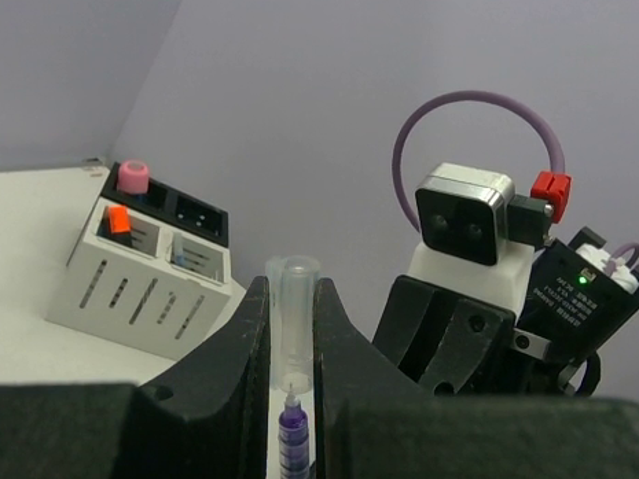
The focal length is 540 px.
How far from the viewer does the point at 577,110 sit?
74.8 cm

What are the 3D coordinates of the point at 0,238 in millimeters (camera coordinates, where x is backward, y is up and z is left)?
(-719, 2, 431)

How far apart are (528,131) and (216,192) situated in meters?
0.557

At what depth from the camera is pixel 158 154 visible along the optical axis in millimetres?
1053

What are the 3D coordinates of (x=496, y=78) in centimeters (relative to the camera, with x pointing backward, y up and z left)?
(-78.4, 23.8, -26.3)

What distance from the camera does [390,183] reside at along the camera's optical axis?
2.864ft

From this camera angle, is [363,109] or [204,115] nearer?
[363,109]

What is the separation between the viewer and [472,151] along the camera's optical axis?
81.4cm

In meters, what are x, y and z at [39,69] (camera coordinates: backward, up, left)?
(-0.824, 0.266, 0.438)

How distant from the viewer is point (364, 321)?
92.8cm

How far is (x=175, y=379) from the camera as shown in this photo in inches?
3.23

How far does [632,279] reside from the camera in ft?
0.926

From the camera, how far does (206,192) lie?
1021 millimetres

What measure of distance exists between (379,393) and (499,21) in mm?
814

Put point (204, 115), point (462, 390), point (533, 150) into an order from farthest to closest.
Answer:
point (204, 115) > point (533, 150) > point (462, 390)

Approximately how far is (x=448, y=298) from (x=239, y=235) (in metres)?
0.783

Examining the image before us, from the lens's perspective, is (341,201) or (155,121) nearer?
(341,201)

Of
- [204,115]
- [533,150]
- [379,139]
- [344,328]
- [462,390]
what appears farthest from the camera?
[204,115]

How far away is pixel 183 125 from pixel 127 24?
7.97 inches

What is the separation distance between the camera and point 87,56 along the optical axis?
0.888 metres

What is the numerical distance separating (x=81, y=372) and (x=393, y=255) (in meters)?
0.497

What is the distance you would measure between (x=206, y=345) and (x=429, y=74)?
79.8cm

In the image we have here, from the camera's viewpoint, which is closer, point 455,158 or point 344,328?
point 344,328
